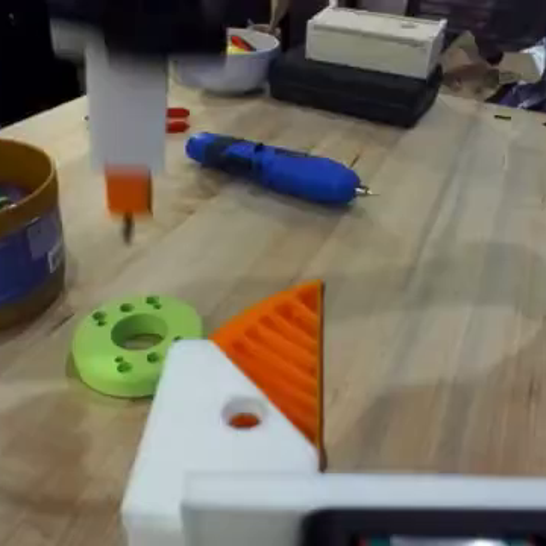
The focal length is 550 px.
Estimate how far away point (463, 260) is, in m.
0.525
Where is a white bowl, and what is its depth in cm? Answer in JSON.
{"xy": [234, 78], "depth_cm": 81.7}
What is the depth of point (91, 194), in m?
0.572
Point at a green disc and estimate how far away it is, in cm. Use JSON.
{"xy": [129, 331], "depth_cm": 39.8}
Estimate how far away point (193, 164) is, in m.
0.649
